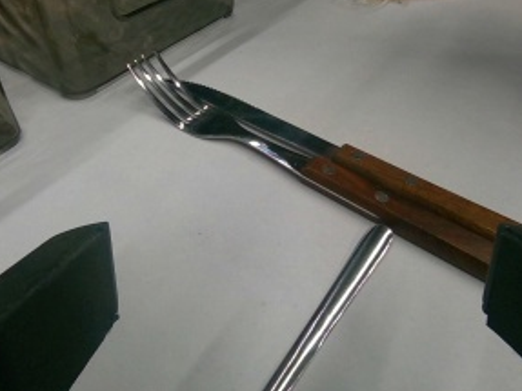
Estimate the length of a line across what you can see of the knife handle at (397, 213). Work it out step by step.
Physical span ~ 1.5 cm
Opposite edges: (391, 226), (406, 197)
Span in the image = sqrt((406 - 391)**2 + (226 - 197)**2) = 33 px
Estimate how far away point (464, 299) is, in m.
0.155
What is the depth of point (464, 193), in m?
0.195
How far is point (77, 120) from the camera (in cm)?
19.6
